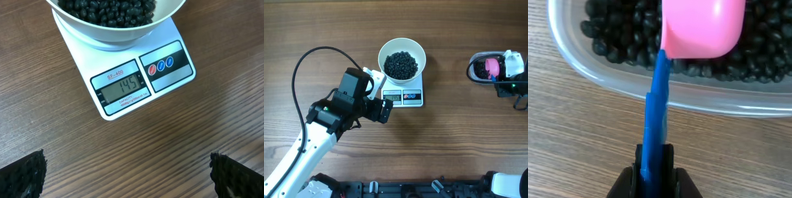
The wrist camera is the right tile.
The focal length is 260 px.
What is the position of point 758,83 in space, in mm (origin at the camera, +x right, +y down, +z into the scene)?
(61, -10, 165)

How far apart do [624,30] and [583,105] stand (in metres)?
0.080

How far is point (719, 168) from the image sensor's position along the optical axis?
205mm

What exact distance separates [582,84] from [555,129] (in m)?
0.043

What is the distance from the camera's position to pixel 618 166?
21.1 cm

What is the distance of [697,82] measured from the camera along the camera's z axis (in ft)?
0.536

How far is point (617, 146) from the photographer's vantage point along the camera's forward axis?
209 millimetres

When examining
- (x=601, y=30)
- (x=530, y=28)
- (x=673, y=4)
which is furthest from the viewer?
(x=530, y=28)

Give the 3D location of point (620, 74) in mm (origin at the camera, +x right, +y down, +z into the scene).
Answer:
(-20, -12, 134)

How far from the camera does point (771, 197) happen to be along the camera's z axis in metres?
0.205

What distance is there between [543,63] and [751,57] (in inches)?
6.08

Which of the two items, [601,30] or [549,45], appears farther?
[549,45]

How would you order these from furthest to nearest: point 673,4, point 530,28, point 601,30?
point 530,28, point 601,30, point 673,4

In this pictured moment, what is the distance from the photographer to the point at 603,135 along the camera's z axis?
20.9cm

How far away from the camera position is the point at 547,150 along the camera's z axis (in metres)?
0.213

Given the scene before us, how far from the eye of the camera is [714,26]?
0.121m

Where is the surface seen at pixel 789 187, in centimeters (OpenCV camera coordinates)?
(9.8, 6.6, 20.3)

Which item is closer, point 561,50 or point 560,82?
point 561,50

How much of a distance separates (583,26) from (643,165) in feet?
0.295

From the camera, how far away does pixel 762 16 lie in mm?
161

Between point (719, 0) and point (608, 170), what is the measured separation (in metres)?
0.154

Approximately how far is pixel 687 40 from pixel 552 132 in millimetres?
143

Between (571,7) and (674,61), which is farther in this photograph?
(674,61)
